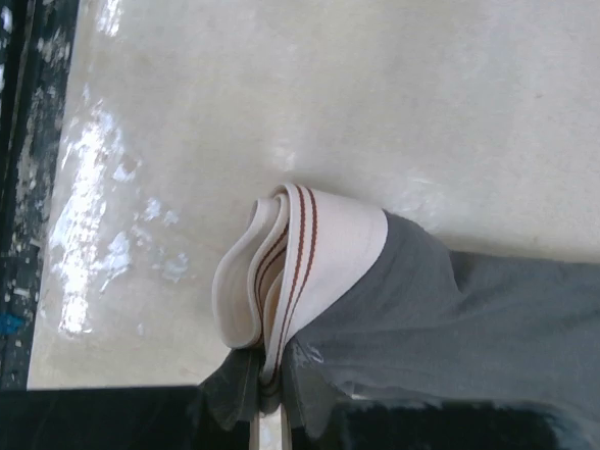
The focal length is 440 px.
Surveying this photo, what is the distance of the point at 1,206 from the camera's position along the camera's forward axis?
0.562ft

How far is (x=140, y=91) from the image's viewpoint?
168 millimetres

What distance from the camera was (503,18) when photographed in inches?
7.20

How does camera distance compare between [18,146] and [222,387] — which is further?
[18,146]

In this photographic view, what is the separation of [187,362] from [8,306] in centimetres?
8.4

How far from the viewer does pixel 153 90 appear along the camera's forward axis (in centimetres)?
16.8

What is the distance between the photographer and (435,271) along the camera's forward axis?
0.565ft

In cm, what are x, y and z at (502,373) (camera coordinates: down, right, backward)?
(6.5, 8.8, -19.6)

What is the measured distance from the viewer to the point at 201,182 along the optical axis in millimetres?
177

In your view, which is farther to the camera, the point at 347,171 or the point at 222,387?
the point at 347,171

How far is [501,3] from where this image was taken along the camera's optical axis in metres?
0.18

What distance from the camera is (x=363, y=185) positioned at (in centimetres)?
18.7

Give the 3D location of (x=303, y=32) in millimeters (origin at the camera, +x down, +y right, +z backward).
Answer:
(-75, 1, -173)

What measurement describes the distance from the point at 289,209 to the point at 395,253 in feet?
0.18

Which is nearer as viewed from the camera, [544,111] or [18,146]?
[18,146]

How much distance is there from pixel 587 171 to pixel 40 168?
0.765ft

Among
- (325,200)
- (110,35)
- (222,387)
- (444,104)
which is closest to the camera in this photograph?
(222,387)

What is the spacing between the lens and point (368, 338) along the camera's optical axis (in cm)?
17.5

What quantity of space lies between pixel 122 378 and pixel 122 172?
88 millimetres

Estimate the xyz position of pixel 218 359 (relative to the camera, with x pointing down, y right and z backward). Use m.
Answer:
(0.059, -0.036, -0.191)

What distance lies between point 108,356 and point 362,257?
0.12m

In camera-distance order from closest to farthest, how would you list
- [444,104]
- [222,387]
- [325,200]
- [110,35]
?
[222,387] < [325,200] < [110,35] < [444,104]

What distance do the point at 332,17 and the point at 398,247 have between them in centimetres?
9.2
